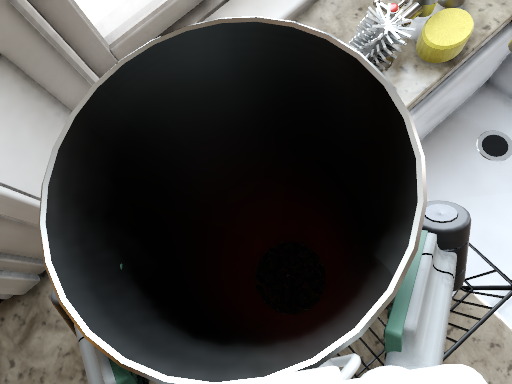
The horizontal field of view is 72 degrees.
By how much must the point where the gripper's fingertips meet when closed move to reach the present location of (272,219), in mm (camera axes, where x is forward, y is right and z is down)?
(141, 15, 19)

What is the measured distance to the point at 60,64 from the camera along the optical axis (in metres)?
0.570

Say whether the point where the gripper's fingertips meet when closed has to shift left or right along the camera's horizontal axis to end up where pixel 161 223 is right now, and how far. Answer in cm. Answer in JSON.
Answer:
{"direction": "left", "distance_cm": 4.3}

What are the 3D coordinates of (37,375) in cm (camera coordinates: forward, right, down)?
(56.2, -34.7, 29.1)

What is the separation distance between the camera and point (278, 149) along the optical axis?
0.590 feet

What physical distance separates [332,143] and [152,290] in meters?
0.091

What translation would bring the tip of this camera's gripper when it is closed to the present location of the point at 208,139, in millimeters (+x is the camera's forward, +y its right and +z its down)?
(3, -21, -28)

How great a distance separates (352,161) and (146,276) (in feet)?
0.302

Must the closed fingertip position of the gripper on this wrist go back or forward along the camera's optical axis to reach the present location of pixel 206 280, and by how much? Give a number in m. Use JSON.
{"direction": "forward", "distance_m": 0.053}

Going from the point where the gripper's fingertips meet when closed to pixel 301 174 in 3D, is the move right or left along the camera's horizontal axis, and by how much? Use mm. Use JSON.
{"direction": "right", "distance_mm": 26}

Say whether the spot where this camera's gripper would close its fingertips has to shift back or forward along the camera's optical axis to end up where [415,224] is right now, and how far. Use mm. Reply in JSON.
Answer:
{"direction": "back", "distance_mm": 79}

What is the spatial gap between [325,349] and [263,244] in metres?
0.287

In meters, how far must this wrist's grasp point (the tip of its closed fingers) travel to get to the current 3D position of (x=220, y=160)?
0.036

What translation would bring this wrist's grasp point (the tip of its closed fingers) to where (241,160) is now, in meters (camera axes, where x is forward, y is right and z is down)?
(0.032, -0.007, -0.021)

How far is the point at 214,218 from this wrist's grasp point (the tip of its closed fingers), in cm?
7.2

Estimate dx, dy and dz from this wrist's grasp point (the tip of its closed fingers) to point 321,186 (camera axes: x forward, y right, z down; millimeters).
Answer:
(38, 37, -8)

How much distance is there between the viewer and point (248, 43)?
0.369 ft

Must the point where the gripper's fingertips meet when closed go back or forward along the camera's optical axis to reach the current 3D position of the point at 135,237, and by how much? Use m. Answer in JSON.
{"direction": "back", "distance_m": 0.019}

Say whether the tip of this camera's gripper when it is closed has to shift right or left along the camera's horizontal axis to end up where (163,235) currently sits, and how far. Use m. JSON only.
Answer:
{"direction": "left", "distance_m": 0.042}

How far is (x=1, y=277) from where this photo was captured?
0.528m
